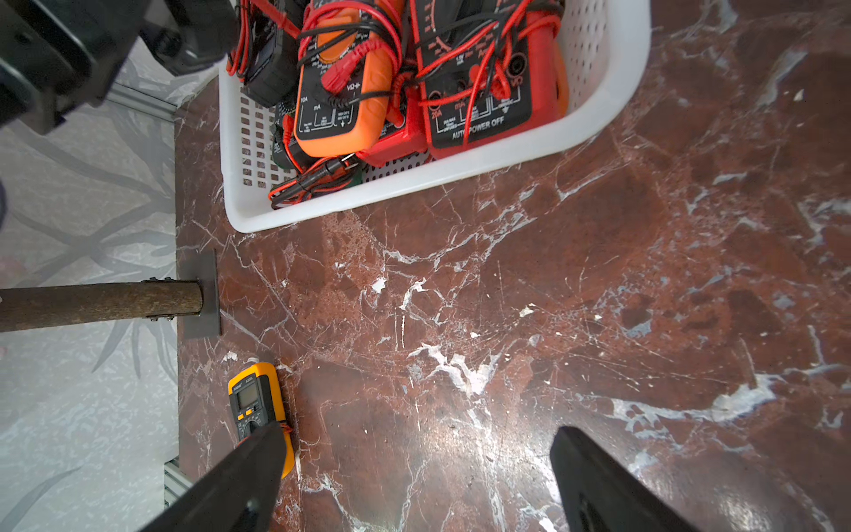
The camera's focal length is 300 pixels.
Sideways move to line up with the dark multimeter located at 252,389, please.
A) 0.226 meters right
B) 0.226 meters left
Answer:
B) 0.226 meters left
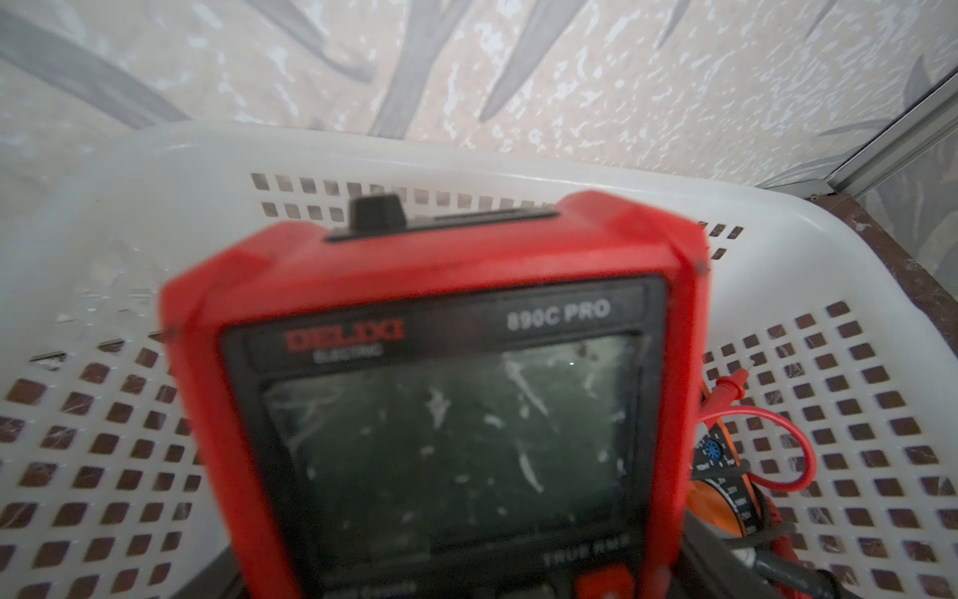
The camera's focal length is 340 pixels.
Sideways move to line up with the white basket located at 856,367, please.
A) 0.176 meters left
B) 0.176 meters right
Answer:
B) 0.176 meters right
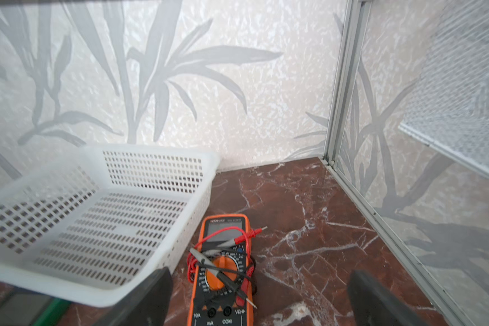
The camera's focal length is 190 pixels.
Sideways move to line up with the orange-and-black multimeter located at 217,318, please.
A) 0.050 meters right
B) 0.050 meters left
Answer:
B) 0.050 meters left
